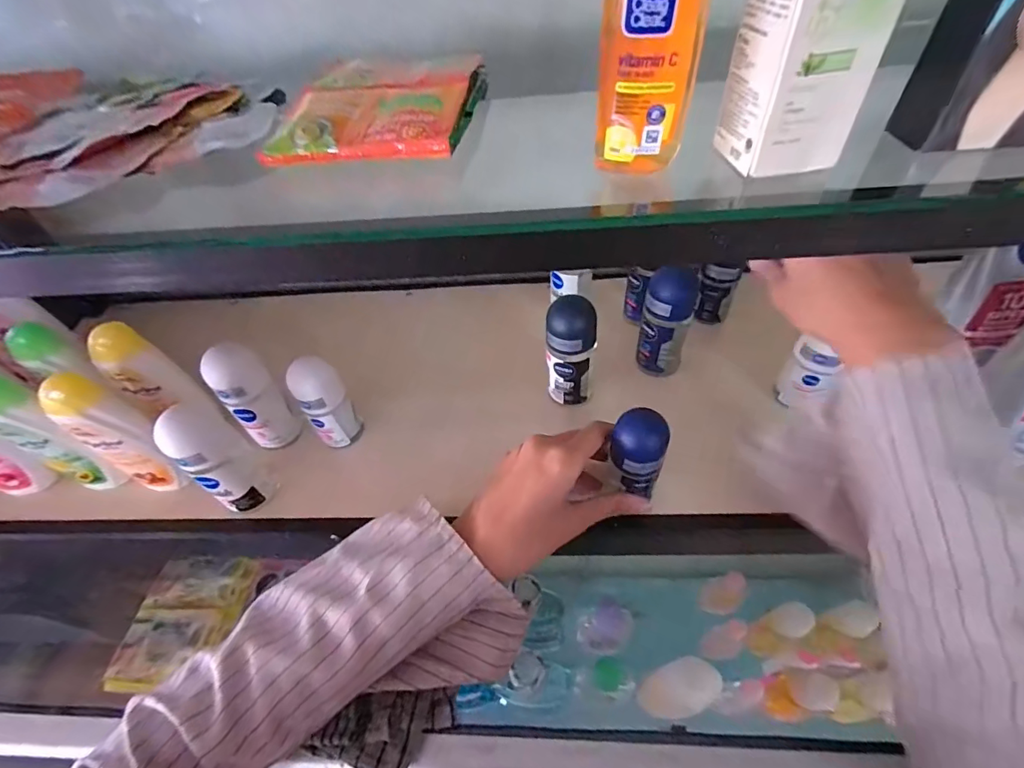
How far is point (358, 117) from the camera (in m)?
0.237
